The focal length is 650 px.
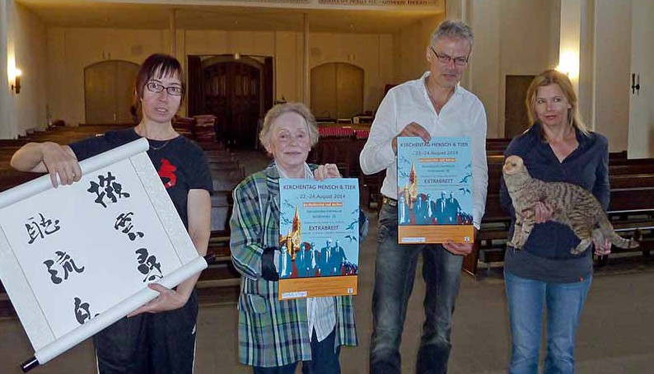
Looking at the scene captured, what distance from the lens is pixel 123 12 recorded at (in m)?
17.3

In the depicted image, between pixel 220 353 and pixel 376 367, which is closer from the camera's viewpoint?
pixel 376 367

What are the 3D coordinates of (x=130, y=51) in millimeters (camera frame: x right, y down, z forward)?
(-6315, -4355, 20734)

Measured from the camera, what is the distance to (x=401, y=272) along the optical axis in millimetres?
2924

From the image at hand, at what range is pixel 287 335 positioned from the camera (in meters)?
2.37

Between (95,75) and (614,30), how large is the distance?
16081mm

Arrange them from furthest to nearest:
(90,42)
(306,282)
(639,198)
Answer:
(90,42), (639,198), (306,282)

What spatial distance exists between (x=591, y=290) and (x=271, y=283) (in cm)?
440

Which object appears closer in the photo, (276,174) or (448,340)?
(276,174)

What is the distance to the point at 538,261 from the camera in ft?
9.06

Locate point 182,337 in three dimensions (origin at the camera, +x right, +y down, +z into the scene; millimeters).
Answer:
(-507, 528, 2264)

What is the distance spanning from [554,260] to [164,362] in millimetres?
1640

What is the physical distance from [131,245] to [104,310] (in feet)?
0.70

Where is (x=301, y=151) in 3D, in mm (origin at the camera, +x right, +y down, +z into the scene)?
(-97, -130, 2402)

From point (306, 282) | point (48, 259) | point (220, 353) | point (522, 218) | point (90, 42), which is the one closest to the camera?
point (48, 259)

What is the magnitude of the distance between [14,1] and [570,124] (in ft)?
49.9

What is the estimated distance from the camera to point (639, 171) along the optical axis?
810 cm

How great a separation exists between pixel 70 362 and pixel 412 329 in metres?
2.41

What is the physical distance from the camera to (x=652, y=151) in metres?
11.3

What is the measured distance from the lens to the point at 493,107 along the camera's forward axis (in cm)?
1522

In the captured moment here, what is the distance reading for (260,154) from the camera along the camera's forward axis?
19734mm

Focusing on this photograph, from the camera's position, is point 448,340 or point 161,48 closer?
point 448,340

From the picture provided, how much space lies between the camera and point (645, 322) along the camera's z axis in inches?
197
